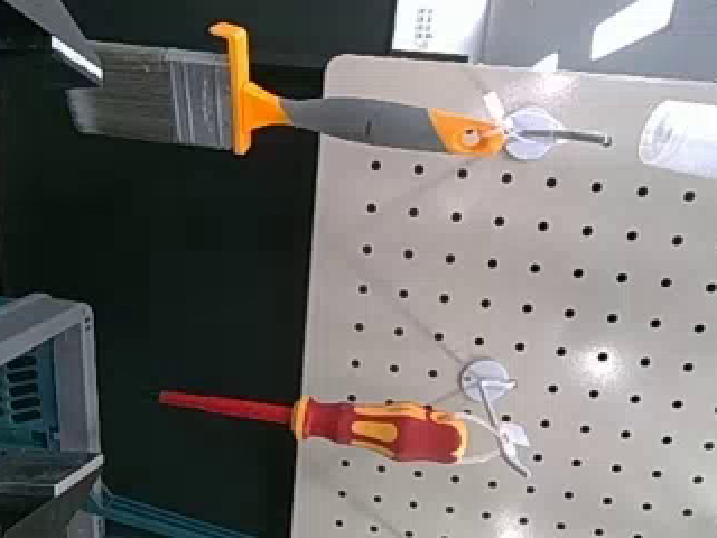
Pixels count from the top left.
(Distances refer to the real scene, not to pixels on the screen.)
d(point (550, 173), point (650, 402)): 18 centimeters
nearer of point (236, 79) and point (567, 501): Point (236, 79)
range to point (550, 173): 32 centimeters
point (650, 402) z distance from camera: 35 centimeters
